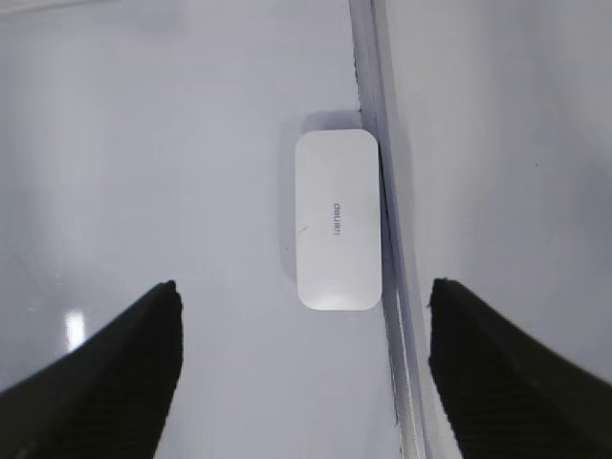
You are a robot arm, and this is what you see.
Input: How far sideways must you move the gripper to be aligned with the eraser @ (337, 220) (cm)? A rough figure will do. Answer in JSON. Use signs: + is right.
Output: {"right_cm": 3}
Input: After a 30 centimetres push forward along its pointing axis, is the end effector still shy of the eraser @ (337, 220)? Answer in JSON.
Output: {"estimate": false}
